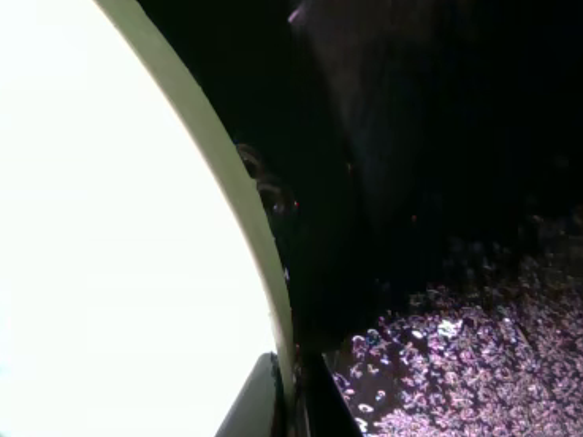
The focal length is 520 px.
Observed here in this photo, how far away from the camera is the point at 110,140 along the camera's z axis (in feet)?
0.33

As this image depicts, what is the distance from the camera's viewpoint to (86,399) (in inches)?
5.54

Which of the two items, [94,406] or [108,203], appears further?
[94,406]

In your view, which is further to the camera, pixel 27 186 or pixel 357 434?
pixel 27 186

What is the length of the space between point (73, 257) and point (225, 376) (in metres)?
0.04

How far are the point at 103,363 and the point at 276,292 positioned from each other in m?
0.07

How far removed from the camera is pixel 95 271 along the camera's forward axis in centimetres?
11.9

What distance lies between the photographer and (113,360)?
130 millimetres

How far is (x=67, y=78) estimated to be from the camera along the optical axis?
0.321ft

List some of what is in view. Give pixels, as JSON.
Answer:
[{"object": "wet tray floor", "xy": [544, 241]}]

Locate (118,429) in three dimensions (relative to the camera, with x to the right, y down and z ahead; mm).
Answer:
(-47, 57, 140)

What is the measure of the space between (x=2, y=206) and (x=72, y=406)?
0.200 feet

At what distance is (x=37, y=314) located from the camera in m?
0.13

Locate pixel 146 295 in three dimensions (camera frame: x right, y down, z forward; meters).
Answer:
(-0.033, 0.017, 0.116)

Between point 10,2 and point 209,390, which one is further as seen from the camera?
point 209,390

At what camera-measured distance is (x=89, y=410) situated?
0.466ft

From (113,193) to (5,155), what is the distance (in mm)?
28

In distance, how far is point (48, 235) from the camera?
4.69 inches
